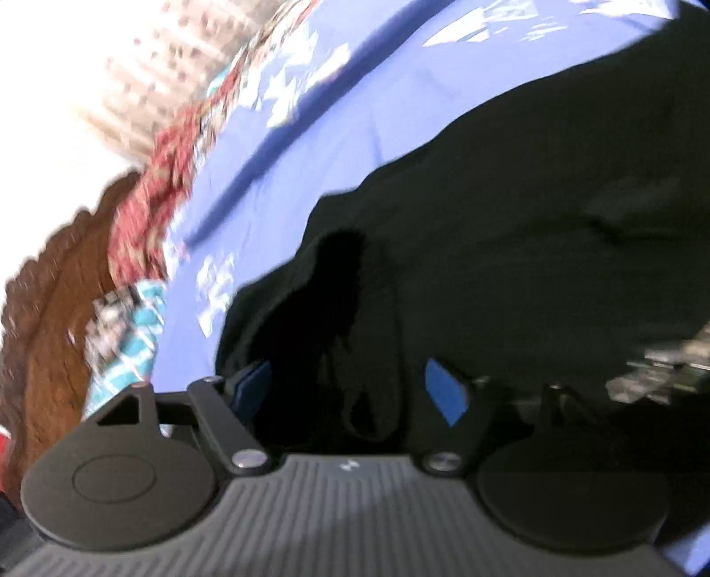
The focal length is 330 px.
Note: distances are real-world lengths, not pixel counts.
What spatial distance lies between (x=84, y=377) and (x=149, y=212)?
0.581 m

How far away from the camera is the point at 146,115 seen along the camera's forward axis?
45.97 inches

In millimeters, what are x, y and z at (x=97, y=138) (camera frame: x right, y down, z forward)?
(-1229, -728, 1168)

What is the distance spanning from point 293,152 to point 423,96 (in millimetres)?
268

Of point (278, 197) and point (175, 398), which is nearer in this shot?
point (175, 398)

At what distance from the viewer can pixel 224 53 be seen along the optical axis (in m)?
0.999

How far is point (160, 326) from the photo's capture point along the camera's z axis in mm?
743

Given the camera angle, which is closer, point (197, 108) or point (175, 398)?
point (175, 398)

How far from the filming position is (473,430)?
6.5 centimetres

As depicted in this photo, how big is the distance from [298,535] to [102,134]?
1806mm

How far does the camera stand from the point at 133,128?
1197mm

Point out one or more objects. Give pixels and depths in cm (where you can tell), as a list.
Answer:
- sheet [284, 187]: 45.0 cm
- pants [510, 221]

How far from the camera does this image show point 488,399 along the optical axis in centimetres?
8.0

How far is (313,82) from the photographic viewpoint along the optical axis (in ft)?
1.432

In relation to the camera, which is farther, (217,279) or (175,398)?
(217,279)

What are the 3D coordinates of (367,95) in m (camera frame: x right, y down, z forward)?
(0.025, -0.241, 0.369)

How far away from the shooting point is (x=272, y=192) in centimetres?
48.1

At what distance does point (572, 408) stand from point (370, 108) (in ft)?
1.204
